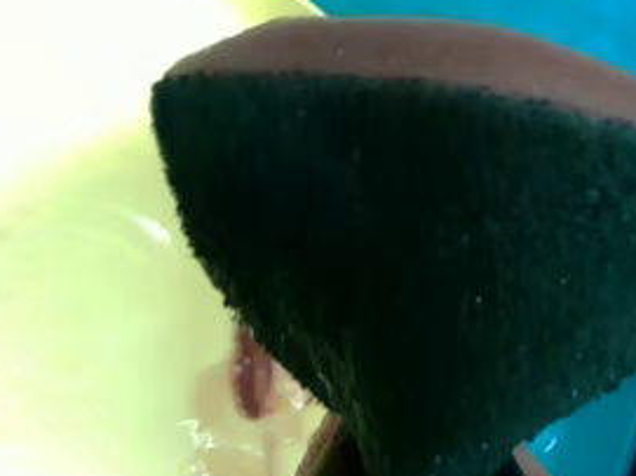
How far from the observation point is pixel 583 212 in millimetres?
63

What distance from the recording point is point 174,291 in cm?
19.2

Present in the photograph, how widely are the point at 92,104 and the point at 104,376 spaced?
65 millimetres

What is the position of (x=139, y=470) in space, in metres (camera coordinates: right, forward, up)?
(-0.042, 0.196, -0.055)

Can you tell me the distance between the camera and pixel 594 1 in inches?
7.49

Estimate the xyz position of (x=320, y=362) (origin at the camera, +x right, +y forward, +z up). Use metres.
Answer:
(0.000, 0.074, -0.012)

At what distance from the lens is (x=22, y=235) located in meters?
0.189

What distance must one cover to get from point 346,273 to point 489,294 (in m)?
0.013

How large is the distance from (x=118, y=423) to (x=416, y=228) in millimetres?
148

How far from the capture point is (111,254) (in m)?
0.190

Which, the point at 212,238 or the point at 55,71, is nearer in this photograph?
the point at 212,238

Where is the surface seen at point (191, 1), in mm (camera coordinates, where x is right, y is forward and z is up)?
(-30, 181, 56)

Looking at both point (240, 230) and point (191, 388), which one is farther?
point (191, 388)

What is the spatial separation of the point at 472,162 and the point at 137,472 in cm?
15.7

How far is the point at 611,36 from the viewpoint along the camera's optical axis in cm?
19.1

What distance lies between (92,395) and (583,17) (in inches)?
6.12

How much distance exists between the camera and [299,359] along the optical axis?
7.5cm

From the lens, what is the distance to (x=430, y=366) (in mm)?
69

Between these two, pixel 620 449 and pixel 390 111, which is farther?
pixel 620 449

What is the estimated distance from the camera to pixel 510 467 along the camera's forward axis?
0.073m
